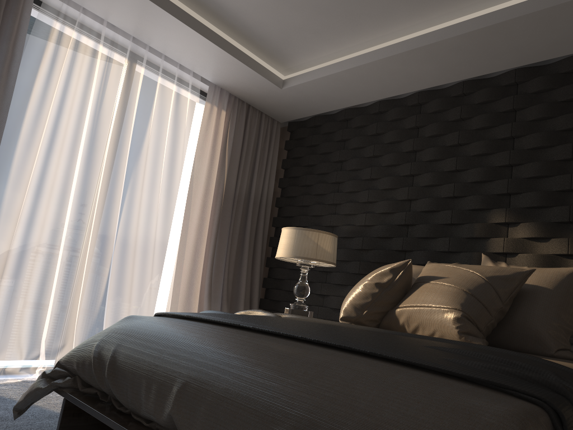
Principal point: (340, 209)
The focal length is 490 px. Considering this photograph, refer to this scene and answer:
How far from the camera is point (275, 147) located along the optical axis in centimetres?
508

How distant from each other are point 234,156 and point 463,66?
2207 mm

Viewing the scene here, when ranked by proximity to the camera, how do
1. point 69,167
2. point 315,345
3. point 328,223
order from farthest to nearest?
point 328,223
point 69,167
point 315,345

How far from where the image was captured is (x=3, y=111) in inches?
117

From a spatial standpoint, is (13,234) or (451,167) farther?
(451,167)

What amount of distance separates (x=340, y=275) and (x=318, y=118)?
1.59 metres

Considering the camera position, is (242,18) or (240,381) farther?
(242,18)

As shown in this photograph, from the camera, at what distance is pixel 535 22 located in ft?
9.53

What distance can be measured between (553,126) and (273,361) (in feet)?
8.47

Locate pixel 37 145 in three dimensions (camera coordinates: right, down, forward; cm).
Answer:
(-194, -42, 315)

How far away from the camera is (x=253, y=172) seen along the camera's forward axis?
4.82 m

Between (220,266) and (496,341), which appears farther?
(220,266)

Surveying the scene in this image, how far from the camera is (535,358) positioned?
162cm

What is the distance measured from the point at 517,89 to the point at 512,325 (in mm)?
1840

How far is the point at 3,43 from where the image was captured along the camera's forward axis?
9.78ft

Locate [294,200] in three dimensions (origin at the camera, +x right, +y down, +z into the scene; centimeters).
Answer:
(-45, -10, 476)

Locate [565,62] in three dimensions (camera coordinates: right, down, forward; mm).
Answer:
(1465, -957, 3205)

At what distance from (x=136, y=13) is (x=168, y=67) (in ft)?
2.16

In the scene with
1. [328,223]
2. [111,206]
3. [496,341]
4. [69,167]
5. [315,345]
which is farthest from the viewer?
[328,223]

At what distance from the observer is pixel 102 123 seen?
11.5 ft

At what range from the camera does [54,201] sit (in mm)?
3284

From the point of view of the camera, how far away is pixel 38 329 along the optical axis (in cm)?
317

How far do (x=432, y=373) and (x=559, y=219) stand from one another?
2.10 metres
